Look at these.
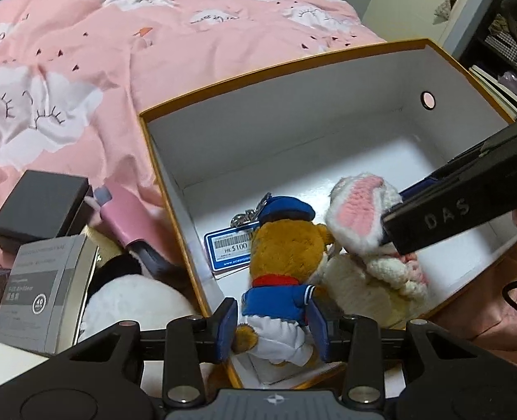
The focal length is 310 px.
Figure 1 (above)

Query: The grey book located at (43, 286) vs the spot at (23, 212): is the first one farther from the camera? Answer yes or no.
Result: No
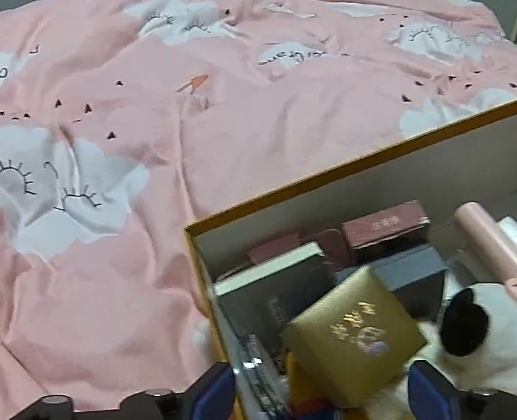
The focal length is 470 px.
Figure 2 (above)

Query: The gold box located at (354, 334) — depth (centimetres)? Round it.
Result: 25
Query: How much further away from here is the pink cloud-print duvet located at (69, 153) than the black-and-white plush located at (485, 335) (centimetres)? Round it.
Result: 28
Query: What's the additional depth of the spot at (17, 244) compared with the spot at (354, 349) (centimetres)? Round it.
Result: 18
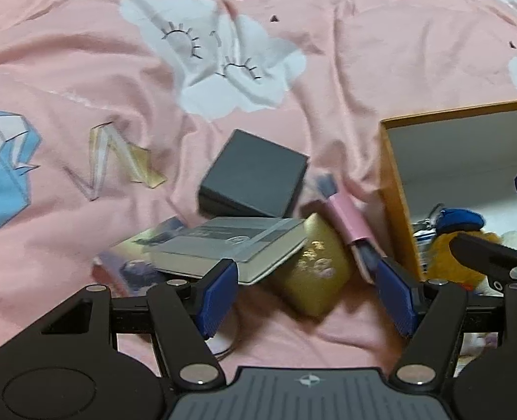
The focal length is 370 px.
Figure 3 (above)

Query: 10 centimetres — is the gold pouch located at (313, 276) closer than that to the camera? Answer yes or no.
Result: No
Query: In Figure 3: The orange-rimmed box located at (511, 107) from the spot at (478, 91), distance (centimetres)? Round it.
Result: 16
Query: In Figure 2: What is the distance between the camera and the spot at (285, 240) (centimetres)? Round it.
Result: 35
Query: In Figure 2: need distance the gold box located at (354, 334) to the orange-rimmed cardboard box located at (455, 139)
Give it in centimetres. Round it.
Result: 19
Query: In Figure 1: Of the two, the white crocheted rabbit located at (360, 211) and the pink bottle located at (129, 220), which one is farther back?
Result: pink bottle
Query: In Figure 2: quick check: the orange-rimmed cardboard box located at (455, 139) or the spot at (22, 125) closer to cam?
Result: orange-rimmed cardboard box located at (455, 139)
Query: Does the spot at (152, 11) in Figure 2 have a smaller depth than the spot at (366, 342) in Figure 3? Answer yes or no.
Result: No
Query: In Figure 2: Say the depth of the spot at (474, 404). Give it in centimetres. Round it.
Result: 9
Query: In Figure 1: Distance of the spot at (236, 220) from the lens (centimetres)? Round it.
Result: 30
